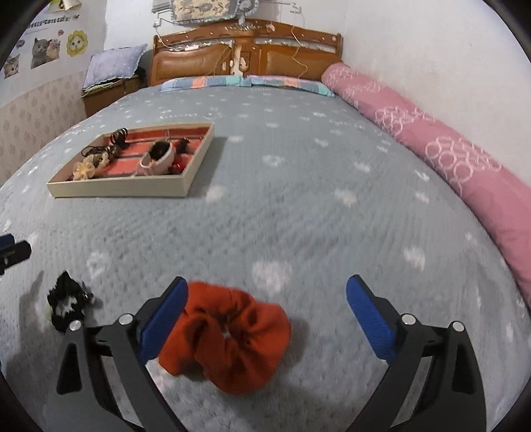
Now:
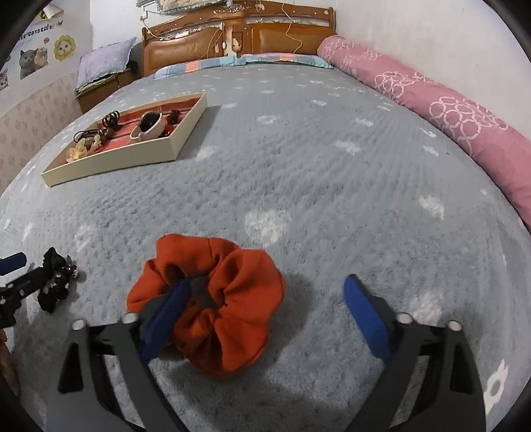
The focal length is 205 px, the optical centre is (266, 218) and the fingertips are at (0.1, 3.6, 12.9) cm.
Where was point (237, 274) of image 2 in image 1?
[257, 321]
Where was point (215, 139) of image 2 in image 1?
[224, 178]
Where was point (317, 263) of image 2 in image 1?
[311, 310]
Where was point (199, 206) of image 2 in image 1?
[211, 251]
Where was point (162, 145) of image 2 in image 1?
[174, 183]
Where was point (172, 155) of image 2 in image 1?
[182, 193]
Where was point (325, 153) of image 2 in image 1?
[324, 203]
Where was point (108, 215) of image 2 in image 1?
[121, 247]
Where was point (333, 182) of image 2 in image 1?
[329, 236]
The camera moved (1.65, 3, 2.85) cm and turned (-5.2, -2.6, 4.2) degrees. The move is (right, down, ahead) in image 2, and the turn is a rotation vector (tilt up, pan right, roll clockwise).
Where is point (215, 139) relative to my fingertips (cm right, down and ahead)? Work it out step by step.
In image 1: (224, 178)
Lens distortion: too large to triangulate
Estimated depth ≈ 27.4 cm
Right of the camera ≈ -7.3 cm
Down from the camera ≈ -11.4 cm
Offset = (right, down, depth) - fingertips = (-7.3, -11.4, 27.4) - (0.1, 3.6, 12.9) = (-7.4, -15.0, 14.5) cm
Would the fingertips close on that exact spot? no
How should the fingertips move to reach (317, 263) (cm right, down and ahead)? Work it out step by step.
In image 1: (311, 310)
Lens distortion: too large to triangulate
Estimated depth ≈ 13.7 cm
Right of the camera = (x - centre x) * depth / focal length = (317 - 266) * 13.7 / 205 = 3.4 cm
Down from the camera = (y - centre y) * depth / focal length = (263 - 218) * 13.7 / 205 = 3.0 cm
Offset = (right, down, depth) - fingertips = (3.4, 3.0, 13.7) - (0.1, 3.6, 12.9) = (3.3, -0.6, 0.8) cm
Would the fingertips close on that exact spot? maybe
